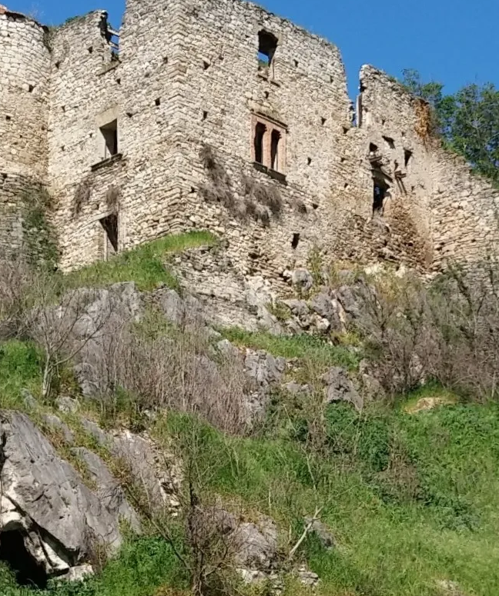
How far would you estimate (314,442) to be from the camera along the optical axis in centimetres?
2178

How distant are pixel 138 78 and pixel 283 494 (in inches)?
492

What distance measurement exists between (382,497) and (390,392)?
5599 mm

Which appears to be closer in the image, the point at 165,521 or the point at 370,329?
the point at 165,521

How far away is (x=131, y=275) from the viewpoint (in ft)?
81.8

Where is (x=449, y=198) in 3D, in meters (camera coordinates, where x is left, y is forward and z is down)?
(-4.96, 33.33, -2.48)

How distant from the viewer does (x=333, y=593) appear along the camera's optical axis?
1747 cm

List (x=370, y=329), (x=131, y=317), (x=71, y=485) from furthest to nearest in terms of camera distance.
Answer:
1. (x=370, y=329)
2. (x=131, y=317)
3. (x=71, y=485)

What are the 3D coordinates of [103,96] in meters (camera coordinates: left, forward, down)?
(3.17, 29.22, -4.38)

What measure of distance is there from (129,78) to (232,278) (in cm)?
537

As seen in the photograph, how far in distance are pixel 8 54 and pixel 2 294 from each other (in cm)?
872

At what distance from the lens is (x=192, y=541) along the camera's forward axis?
54.8ft

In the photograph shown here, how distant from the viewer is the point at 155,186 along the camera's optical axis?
27523 millimetres

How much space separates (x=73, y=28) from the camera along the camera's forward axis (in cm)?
3055

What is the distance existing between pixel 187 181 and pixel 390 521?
9.68 m

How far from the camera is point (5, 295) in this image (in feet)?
75.8

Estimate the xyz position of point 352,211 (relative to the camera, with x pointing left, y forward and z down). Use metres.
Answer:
(-2.38, 31.02, -2.01)

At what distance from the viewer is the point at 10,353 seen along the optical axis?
20264mm

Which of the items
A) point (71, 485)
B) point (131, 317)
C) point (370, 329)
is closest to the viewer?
point (71, 485)

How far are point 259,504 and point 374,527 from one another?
1988mm

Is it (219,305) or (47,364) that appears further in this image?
(219,305)

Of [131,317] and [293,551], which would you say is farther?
[131,317]

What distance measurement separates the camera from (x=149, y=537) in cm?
1753
